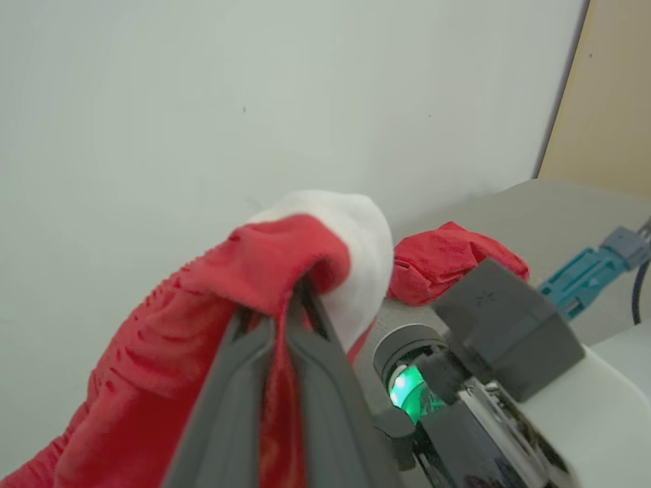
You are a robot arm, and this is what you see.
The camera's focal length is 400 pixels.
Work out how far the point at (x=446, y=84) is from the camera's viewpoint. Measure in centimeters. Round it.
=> approximately 102 cm
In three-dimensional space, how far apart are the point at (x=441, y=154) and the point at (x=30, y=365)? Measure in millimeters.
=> approximately 1055 mm
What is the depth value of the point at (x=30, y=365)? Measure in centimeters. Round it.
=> approximately 50 cm
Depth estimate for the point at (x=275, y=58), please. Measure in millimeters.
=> approximately 634 mm
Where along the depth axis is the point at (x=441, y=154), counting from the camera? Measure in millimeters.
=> approximately 1134 mm
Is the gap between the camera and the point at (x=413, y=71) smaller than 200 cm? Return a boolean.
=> true
